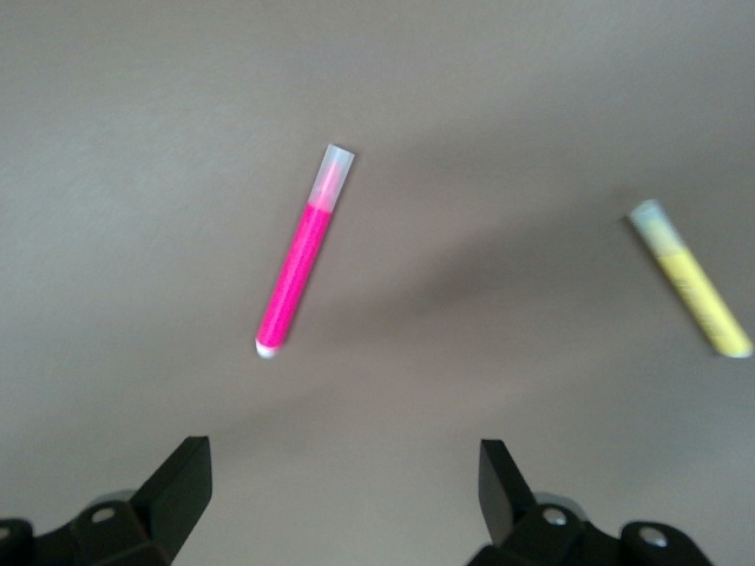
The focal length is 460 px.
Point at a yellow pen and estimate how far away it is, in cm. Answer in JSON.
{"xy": [693, 280], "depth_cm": 29.3}
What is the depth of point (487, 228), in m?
0.28
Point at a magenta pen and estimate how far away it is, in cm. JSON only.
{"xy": [303, 252], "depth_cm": 26.9}
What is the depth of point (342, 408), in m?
0.31
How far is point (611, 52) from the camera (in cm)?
25.5
